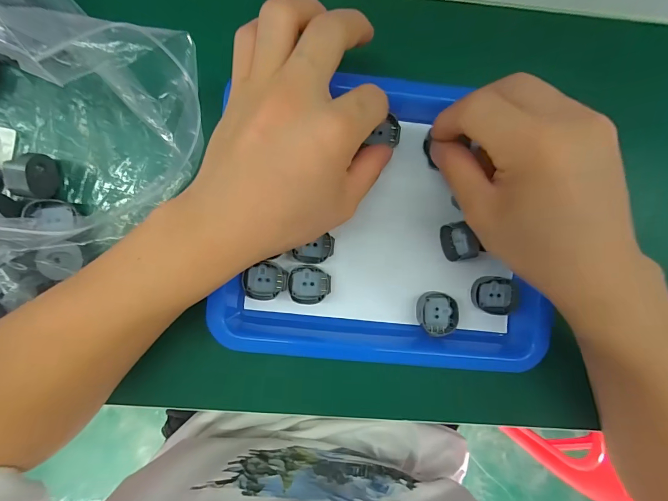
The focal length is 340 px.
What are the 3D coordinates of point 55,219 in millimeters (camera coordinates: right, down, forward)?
(-176, -20, 218)

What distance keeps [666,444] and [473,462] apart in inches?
38.74

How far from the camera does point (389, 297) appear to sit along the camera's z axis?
0.24 meters

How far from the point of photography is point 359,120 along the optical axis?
0.524 feet

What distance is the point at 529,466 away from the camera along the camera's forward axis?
1.01m

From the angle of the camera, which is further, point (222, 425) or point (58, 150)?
point (222, 425)

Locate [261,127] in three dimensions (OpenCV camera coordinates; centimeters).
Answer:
(-3.2, -5.4, 15.2)

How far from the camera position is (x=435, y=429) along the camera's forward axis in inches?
14.17

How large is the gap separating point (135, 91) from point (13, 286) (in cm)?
13.4

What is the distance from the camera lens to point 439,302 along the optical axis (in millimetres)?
234

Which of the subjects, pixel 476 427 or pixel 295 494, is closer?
pixel 295 494

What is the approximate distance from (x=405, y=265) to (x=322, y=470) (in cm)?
19.2

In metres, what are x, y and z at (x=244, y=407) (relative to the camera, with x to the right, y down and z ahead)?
(-0.077, 0.136, 0.297)

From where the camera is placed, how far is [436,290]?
0.783ft

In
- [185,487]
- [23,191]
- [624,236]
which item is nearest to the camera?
[624,236]

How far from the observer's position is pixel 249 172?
0.16 m

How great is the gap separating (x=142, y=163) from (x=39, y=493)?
0.702 ft

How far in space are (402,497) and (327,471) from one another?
0.06 m

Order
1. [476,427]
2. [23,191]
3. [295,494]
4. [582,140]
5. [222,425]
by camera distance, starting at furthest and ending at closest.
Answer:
[476,427]
[222,425]
[295,494]
[23,191]
[582,140]

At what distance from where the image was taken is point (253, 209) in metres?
0.16

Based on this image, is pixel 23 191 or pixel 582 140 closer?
pixel 582 140

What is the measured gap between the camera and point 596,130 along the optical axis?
0.15 m

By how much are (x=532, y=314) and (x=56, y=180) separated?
32.1 cm
